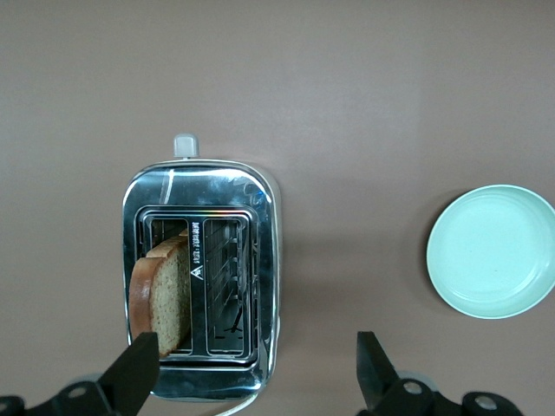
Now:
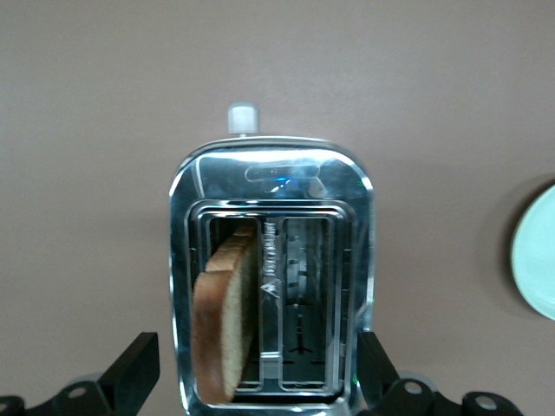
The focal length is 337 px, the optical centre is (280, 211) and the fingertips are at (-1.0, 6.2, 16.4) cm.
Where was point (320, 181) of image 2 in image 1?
[230, 192]
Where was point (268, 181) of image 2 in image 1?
[193, 192]
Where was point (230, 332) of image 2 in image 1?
[163, 304]
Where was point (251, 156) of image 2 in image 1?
[181, 174]
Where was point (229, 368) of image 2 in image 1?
[161, 331]
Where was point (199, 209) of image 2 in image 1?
[144, 212]
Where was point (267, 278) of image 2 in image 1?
[195, 265]
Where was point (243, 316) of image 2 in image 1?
[180, 297]
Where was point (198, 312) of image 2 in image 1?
[133, 285]
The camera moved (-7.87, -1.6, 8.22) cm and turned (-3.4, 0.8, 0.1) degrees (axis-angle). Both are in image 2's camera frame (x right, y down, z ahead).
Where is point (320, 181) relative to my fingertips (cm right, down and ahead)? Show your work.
Match in image 1: (230, 192)
Lens distortion: small
With the camera's turn undone = (230, 192) rotated by (3.4, -0.8, -0.1) degrees = (225, 172)
Shift in x = 225 − 320 = -95 px
Pixels from centre = 225 − 280 = -55 px
Depth = (focal length × move right − pixels from centre × move ahead) / shift = (337 × (-7.87) − (-55) × 8.22) / (-95) = (-2652.19 − (-452.1)) / (-95) = -2200.09 / (-95) = 23.2 cm
Right of the camera = (x − centre x) × depth / focal length = (320 − 280) × 23.2 / 337 = 2.8 cm
Down from the camera = (y − centre y) × depth / focal length = (181 − 211) × 23.2 / 337 = -2.1 cm
Offset = (right, down, depth) − fingertips = (2.8, -2.1, 23.2) − (-1.0, 6.2, 16.4) = (3.8, -8.3, 6.8) cm
Between the fingers? no
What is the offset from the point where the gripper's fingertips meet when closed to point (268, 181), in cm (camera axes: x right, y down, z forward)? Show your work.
Match in image 1: (193, 192)
Lens distortion: small
With the camera's turn undone = (193, 192) rotated by (3.4, -0.8, -0.1) degrees = (187, 172)
Shift in x = 187 − 268 = -81 px
Pixels from centre = 187 − 280 = -93 px
Depth = (focal length × move right − pixels from centre × move ahead) / shift = (337 × (-7.87) − (-93) × 8.22) / (-81) = (-2652.19 − (-764.46)) / (-81) = -1887.73 / (-81) = 23.3 cm
Right of the camera = (x − centre x) × depth / focal length = (268 − 280) × 23.3 / 337 = -0.8 cm
Down from the camera = (y − centre y) × depth / focal length = (181 − 211) × 23.3 / 337 = -2.1 cm
Offset = (right, down, depth) − fingertips = (-0.8, -2.1, 23.3) − (-1.0, 6.2, 16.4) = (0.2, -8.3, 6.9) cm
Between the fingers? no
